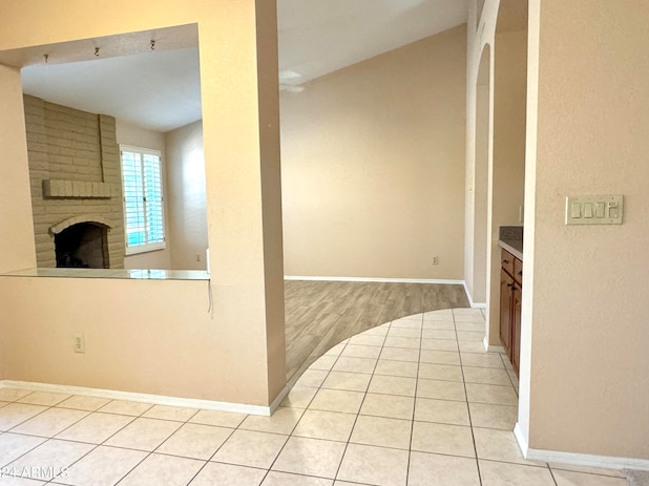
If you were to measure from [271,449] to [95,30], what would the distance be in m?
2.49

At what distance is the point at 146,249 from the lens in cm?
661

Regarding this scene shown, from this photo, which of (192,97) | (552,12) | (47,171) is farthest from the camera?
(192,97)

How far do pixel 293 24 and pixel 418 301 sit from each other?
334cm

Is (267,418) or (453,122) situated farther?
(453,122)

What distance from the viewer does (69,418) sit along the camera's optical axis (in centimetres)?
237

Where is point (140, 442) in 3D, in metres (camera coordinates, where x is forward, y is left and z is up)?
(2.12, 0.94, -1.02)

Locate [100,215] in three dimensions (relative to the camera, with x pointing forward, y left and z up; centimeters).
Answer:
(556, 301, 37)

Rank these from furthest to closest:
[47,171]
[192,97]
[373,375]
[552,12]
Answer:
[192,97]
[47,171]
[373,375]
[552,12]

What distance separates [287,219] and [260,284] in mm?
4215

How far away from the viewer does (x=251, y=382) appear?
7.80 ft

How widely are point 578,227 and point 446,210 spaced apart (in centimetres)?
413

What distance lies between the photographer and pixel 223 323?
2.38 meters

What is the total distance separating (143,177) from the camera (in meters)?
6.59

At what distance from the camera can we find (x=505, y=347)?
9.88ft

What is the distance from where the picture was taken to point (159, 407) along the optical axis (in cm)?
248

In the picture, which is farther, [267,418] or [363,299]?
[363,299]

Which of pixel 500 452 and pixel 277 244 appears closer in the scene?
pixel 500 452

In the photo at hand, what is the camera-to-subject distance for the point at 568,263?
182 cm

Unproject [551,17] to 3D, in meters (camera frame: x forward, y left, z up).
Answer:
(1.75, -0.95, 0.94)

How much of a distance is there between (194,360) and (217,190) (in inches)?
39.7

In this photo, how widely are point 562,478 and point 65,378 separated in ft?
9.35

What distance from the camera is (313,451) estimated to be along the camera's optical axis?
79.6 inches
